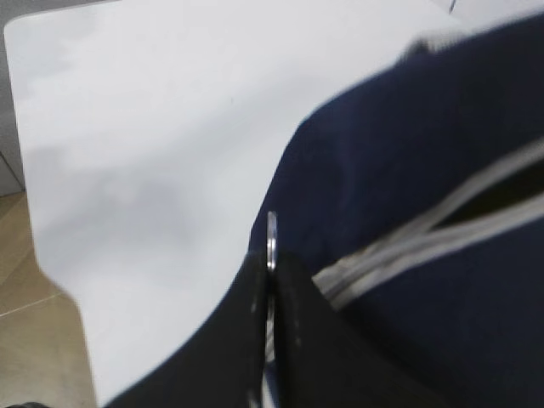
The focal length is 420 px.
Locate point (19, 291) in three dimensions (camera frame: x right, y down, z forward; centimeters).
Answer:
(-74.6, 30.4, 123.6)

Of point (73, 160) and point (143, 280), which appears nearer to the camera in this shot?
point (143, 280)

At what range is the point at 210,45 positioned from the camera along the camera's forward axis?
0.569 metres

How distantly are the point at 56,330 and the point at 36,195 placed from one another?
913mm

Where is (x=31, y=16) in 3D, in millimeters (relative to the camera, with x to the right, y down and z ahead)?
(-341, -243, 592)

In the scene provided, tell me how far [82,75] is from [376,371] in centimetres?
54.1

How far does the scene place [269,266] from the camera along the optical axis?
10.4 centimetres

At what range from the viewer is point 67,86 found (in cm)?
49.8

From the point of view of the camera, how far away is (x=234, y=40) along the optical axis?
57.9 cm

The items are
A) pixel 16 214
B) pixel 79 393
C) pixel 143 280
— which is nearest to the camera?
pixel 143 280

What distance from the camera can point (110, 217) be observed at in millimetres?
383

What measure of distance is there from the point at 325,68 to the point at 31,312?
1.097m

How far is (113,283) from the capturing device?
34.2 cm

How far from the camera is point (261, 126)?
0.470 metres

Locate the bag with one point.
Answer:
(407, 154)

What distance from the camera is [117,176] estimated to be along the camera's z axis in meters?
0.414

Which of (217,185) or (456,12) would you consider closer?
(217,185)

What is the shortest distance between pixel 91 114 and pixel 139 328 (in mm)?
262
